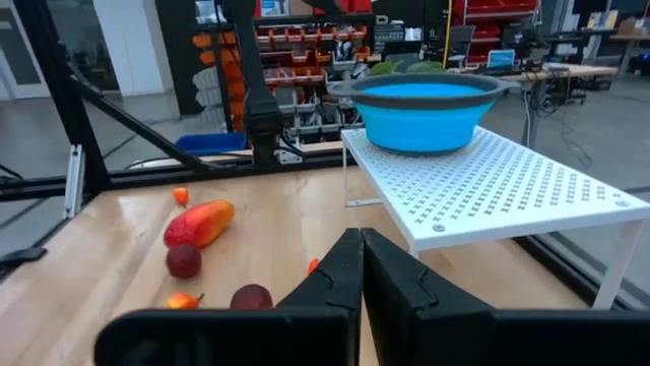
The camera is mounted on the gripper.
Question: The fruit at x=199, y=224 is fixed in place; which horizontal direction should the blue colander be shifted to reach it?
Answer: left

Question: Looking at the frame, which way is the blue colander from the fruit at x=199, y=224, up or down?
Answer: up

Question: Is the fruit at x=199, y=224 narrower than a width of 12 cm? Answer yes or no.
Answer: yes

